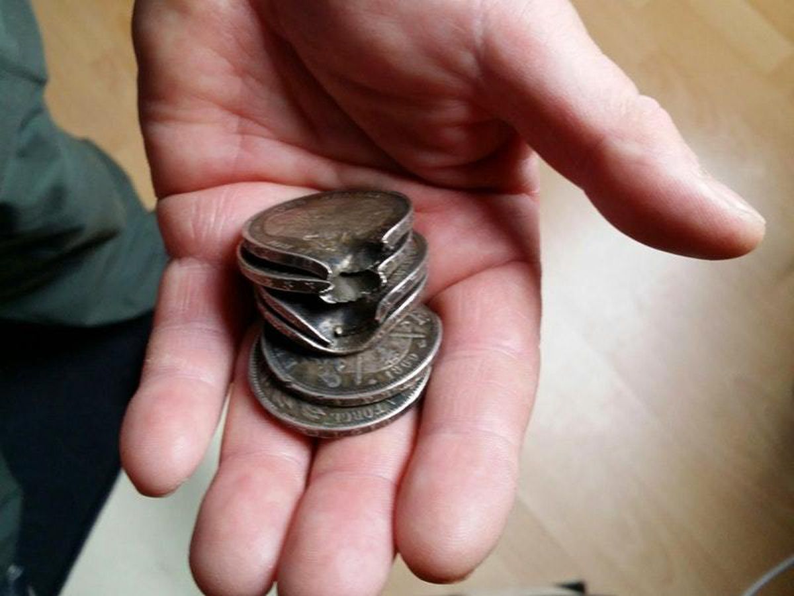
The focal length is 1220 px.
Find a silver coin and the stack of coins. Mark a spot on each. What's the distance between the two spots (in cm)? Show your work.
Silver coin: pixel (361, 365), depth ≈ 22.4 cm
Stack of coins: pixel (340, 310), depth ≈ 22.4 cm
Offset in the image plane ≈ 1.1 cm
Depth offset = 22.4 - 22.4 = 0.0 cm
Distance = √(offset in the image plane² + depth offset²) = √(1.1² + 0.0²) = 1.1 cm
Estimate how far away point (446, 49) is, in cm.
22.8
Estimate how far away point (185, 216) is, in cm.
25.8
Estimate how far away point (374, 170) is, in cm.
26.2
